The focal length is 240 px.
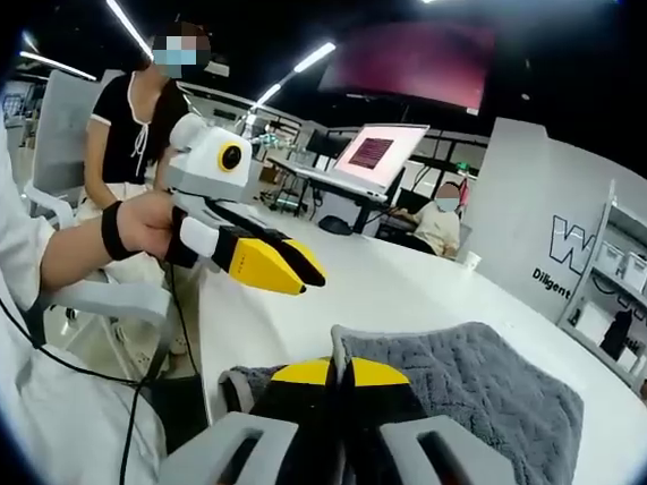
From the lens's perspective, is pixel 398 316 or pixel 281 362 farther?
pixel 398 316

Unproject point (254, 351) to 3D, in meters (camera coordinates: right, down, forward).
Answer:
(-0.044, 0.068, 0.134)

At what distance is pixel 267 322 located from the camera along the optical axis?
0.164 meters

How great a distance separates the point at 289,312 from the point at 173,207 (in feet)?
0.395

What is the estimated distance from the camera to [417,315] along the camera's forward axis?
0.886ft

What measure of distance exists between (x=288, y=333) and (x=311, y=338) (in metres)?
0.018

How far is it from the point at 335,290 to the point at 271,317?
9.5 centimetres

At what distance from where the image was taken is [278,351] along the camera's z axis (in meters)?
0.143

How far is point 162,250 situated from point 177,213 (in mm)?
33

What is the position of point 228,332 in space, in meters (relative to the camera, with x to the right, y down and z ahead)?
(-0.062, 0.058, 0.139)

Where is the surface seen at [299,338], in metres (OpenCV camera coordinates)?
(-0.018, 0.069, 0.163)

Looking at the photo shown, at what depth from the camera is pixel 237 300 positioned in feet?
0.562

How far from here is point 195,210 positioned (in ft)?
0.466

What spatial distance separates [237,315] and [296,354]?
0.050 metres

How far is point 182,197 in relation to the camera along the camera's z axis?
0.145 m

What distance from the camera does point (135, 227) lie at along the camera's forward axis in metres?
0.140

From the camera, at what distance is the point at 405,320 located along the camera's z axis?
0.817 ft

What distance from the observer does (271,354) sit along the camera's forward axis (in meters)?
0.139

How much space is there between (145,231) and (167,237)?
19 mm
